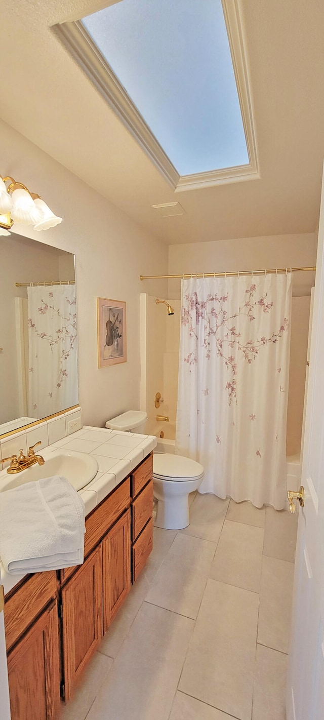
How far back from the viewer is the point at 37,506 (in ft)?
3.29

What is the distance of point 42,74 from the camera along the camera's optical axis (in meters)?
1.04

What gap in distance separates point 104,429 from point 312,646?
52.6 inches

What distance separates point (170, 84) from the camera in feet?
3.93

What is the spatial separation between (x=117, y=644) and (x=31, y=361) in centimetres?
137

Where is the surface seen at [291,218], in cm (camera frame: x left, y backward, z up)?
(-102, -240, 111)

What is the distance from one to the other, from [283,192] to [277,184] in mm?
137

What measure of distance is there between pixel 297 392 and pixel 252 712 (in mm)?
2231

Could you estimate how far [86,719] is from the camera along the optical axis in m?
1.13

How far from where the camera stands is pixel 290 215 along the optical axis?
7.66 ft

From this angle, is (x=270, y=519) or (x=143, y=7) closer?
(x=143, y=7)

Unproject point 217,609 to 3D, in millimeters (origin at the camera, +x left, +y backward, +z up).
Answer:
(-287, -1578, -1292)

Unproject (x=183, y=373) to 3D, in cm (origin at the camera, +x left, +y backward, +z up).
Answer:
(-18, -259, -12)

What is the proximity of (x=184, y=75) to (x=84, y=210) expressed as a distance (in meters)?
0.89

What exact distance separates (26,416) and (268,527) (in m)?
1.86

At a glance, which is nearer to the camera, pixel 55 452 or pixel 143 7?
pixel 143 7

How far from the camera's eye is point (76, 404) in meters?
1.84

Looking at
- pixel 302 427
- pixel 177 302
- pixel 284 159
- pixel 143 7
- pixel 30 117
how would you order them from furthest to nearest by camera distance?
pixel 177 302 → pixel 302 427 → pixel 284 159 → pixel 30 117 → pixel 143 7

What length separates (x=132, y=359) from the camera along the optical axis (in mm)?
2557

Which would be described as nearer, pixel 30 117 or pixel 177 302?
pixel 30 117

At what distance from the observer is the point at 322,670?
24.9 inches

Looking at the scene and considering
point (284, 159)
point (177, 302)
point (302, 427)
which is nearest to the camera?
point (284, 159)

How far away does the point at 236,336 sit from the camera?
2410mm
